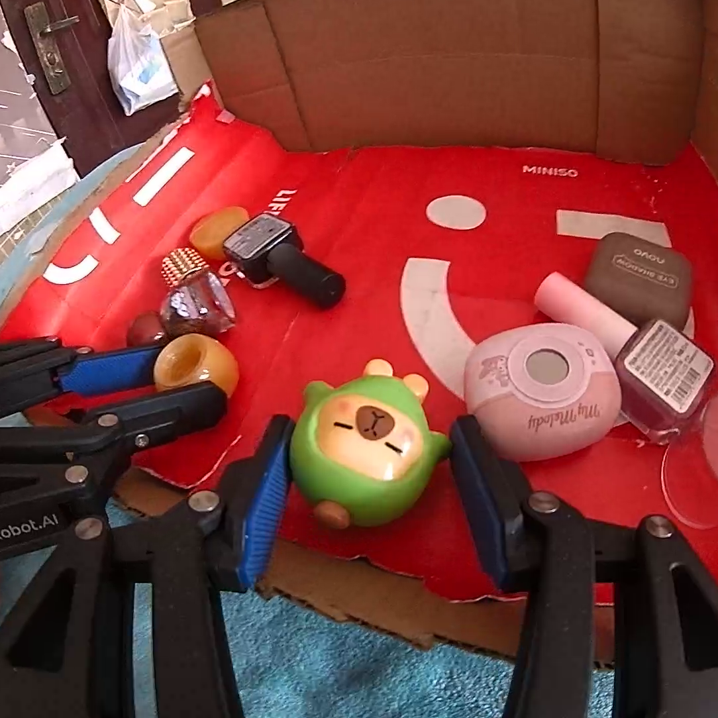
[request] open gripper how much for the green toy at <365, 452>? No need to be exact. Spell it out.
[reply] thirty-eight millimetres
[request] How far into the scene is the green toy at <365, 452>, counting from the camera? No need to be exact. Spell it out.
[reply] ninety-six millimetres
